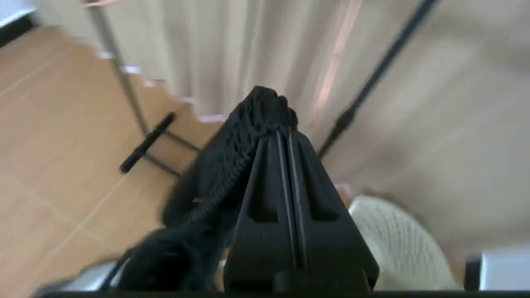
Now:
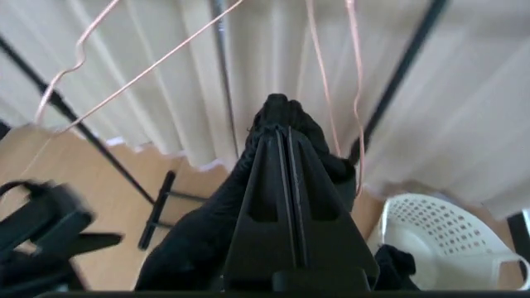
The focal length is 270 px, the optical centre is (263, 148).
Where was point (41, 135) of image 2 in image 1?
[66, 41]
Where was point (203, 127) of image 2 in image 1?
[215, 80]
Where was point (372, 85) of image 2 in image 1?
[382, 85]
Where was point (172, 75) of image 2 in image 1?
[203, 16]
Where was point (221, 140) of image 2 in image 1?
[228, 98]
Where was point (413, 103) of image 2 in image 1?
[414, 114]
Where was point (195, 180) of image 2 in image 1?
[191, 130]
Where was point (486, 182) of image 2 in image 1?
[458, 220]
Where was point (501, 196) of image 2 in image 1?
[468, 240]
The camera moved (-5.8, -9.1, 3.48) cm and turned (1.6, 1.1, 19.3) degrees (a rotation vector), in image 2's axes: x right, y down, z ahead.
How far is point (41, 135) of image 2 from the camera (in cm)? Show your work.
In image 1: (66, 41)
Lens distortion: small
With the camera's turn undone = (66, 41) rotated by (-1.6, -1.1, -19.3) degrees = (36, 120)
Disparity in y = 120 - 135 = -15 px
Pixels from centre = 120 - 148 = -28 px
Depth = (focal length * move down - pixels from centre * move ahead) / disparity = (270 * (-9.1) - (-28) * 3.48) / (-15) = (-2457 - (-97.44)) / (-15) = -2359.56 / (-15) = 157.3 cm
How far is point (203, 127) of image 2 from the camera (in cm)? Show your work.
In image 1: (215, 80)
Lens distortion: small
With the camera's turn undone = (215, 80) rotated by (-1.6, -1.1, -19.3) degrees = (191, 108)
Disparity in y = 108 - 127 = -19 px
Pixels from centre = 108 - 148 = -40 px
Depth = (focal length * move down - pixels from centre * move ahead) / disparity = (270 * (-9.1) - (-40) * 3.48) / (-19) = (-2457 - (-139.2)) / (-19) = -2317.8 / (-19) = 122.0 cm
